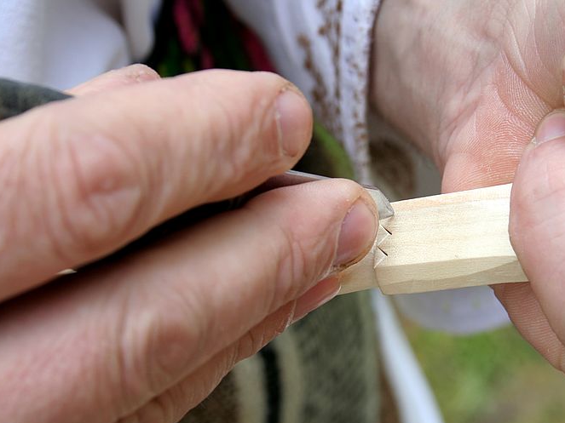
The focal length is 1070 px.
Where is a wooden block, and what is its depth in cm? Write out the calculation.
Pixel: (441, 244)
Edges: (341, 277), (506, 225)
Size in pixels = sqrt((506 - 341)^2 + (277 - 225)^2) = 173 px
Physical size ≈ 3.0 cm
Depth = focal length * physical size / size in pixels = 1070 * 3.0 / 173 = 18.6 cm
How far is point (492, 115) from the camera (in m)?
0.21
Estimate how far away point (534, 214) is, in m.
0.18
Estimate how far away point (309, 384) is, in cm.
23.6
